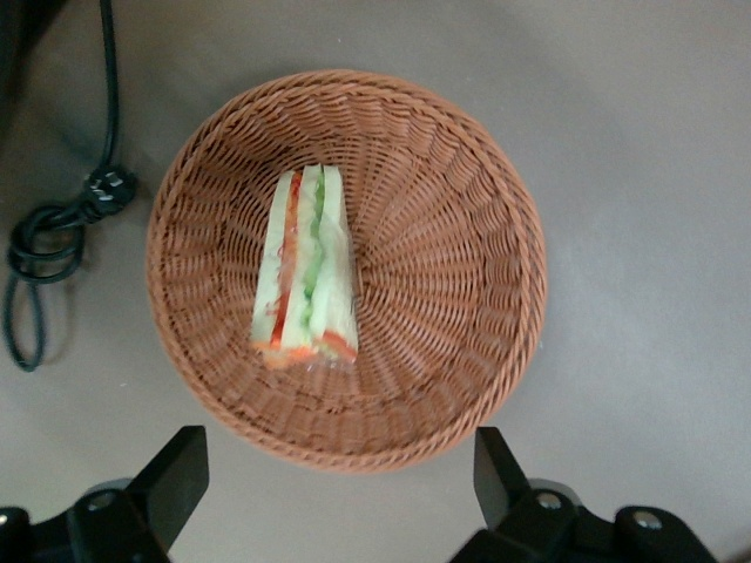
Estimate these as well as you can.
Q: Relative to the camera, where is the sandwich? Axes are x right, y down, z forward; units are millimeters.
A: (-45, -8, 282)
